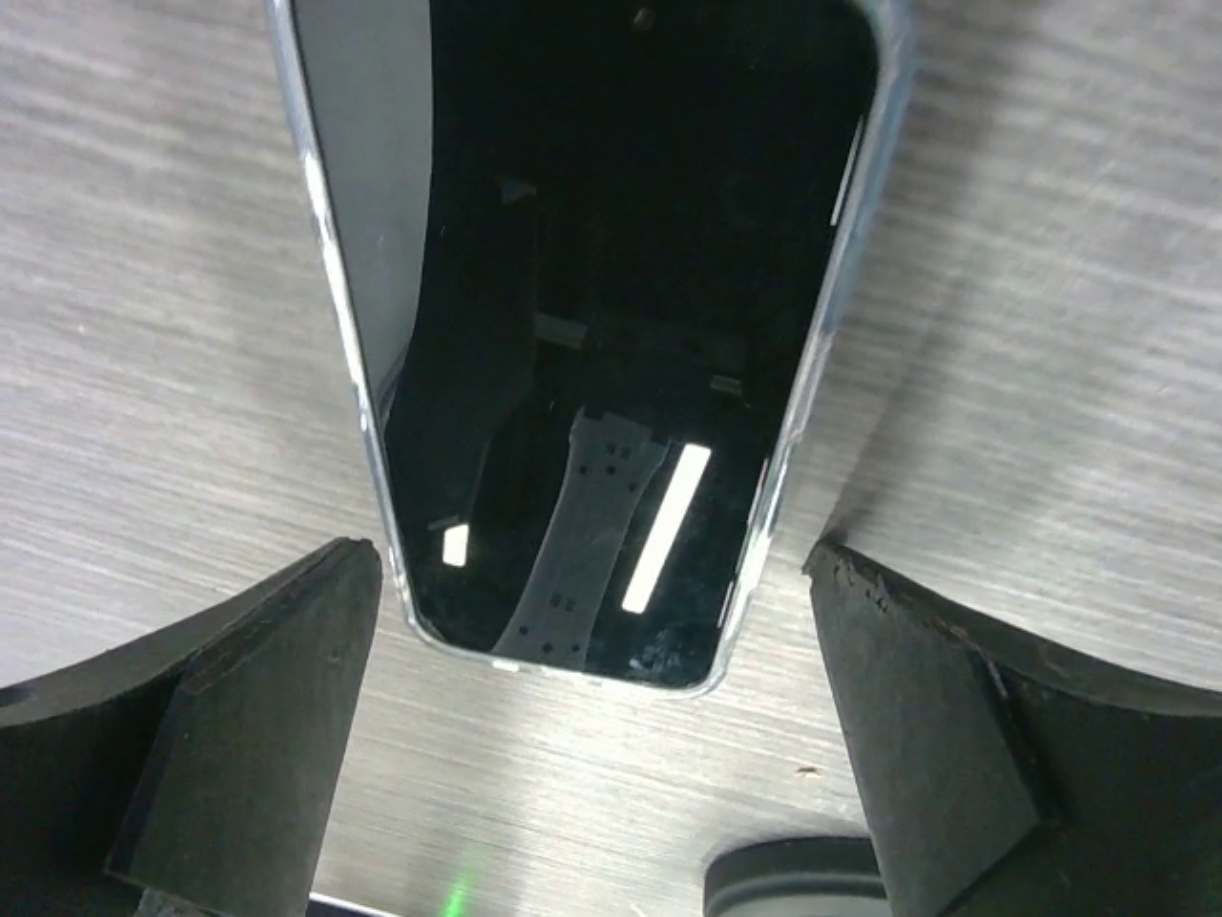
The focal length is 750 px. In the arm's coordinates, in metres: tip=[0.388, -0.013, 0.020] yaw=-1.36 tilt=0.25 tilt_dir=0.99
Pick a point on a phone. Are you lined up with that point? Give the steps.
Phone: at (592, 211)
Going straight down, the gripper lands at: (596, 549)
Gap right in the image: about -0.001 m
Gap up in the image: about 0.069 m
Image right, in the arm's axes = (cos(yaw), sin(yaw)) = (cos(-1.36), sin(-1.36)) = (0.209, -0.978)
Image up, in the arm's axes = (-sin(yaw), cos(yaw)) = (0.978, 0.209)
Move = gap right * image right + gap up * image up = -0.001 * (0.209, -0.978) + 0.069 * (0.978, 0.209) = (0.067, 0.015) m
Target = tip + move = (0.388, -0.013) + (0.067, 0.015) = (0.455, 0.002) m
Length of the move = sqrt(0.067^2 + 0.015^2) = 0.069 m
Lined up (within 0.02 m)? 0.069 >= 0.02, so no
